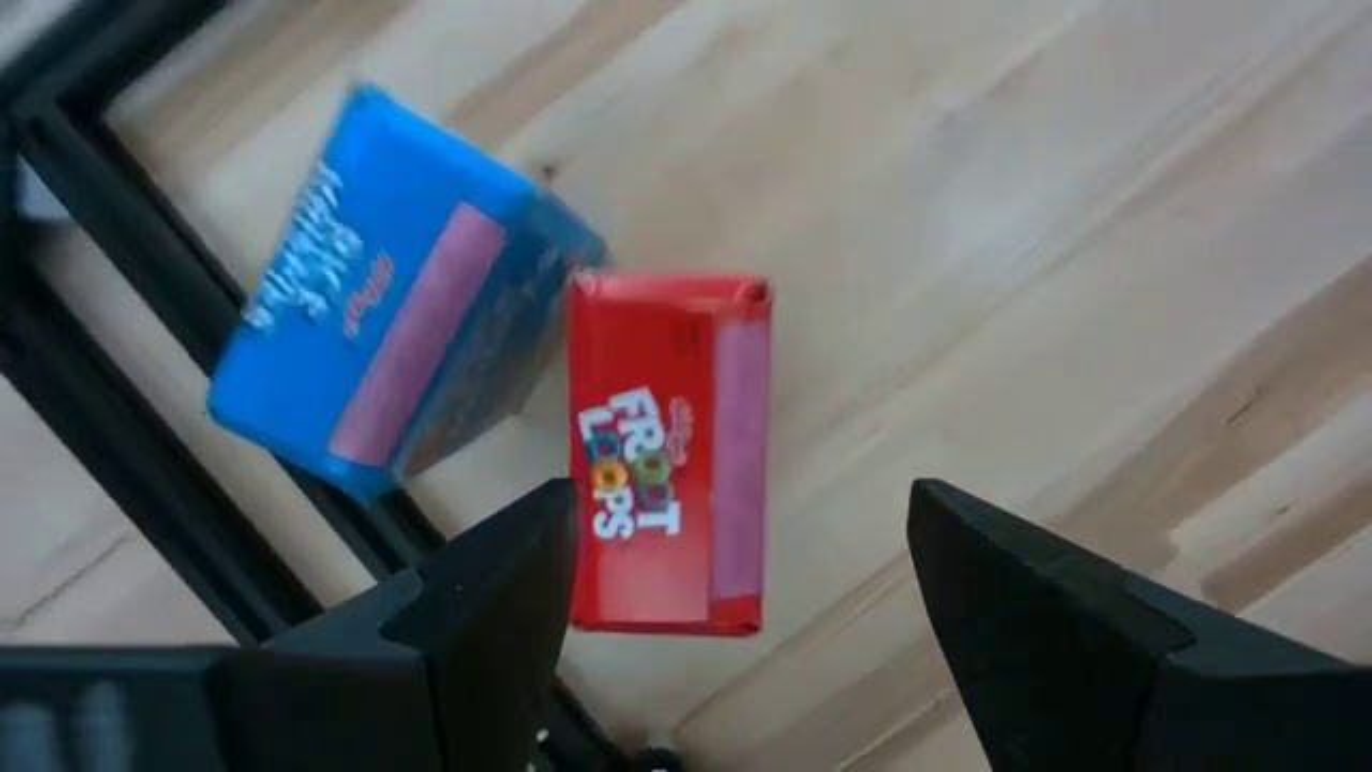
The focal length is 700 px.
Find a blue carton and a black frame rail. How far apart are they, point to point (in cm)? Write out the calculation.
Blue carton: at (378, 322), depth ≈ 13.2 cm
Black frame rail: at (157, 262), depth ≈ 24.0 cm
Gap across the image ≈ 13.1 cm
Depth gap = 24.0 - 13.2 = 10.8 cm
Distance = sqrt(gap across the image^2 + depth gap^2) = sqrt(13.1^2 + 10.8^2) = 17.0 cm
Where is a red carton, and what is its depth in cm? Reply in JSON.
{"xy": [667, 449], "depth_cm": 13.6}
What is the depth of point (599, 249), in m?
0.243
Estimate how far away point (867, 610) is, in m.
0.272
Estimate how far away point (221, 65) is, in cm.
24.8
